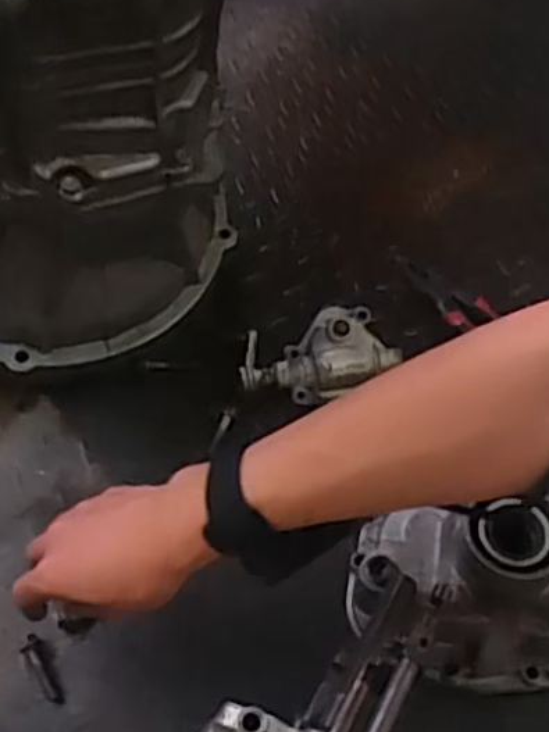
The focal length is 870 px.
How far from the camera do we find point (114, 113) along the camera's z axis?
541 mm

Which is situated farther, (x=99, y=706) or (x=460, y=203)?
(x=460, y=203)

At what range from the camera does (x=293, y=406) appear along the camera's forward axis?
2.363 ft

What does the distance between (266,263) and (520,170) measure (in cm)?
29.3

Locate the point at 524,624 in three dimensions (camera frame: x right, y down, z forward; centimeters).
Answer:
(16.6, 17.1, 56.8)

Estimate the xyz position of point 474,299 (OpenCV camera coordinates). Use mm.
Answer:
(184, -61, 790)

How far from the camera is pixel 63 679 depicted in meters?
0.62

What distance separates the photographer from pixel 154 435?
28.54 inches

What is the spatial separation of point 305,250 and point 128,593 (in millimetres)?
426

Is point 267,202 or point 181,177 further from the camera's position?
point 267,202

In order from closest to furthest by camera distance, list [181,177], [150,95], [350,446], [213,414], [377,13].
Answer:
1. [350,446]
2. [150,95]
3. [181,177]
4. [213,414]
5. [377,13]

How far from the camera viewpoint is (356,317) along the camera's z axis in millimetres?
725

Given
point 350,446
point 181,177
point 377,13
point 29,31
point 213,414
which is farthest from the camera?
point 377,13

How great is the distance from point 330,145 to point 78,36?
48.7cm

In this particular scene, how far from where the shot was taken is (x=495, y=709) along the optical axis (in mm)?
614

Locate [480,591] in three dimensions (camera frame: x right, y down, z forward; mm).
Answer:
(133, 145, 554)

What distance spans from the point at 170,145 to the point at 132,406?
0.25 metres

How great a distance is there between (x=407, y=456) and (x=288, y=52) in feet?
2.44

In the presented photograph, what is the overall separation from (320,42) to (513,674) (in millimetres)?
749

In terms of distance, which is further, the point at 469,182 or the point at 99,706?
the point at 469,182

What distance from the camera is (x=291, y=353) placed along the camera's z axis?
722 mm

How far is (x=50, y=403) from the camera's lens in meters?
0.74

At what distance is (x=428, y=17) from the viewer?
110.0cm
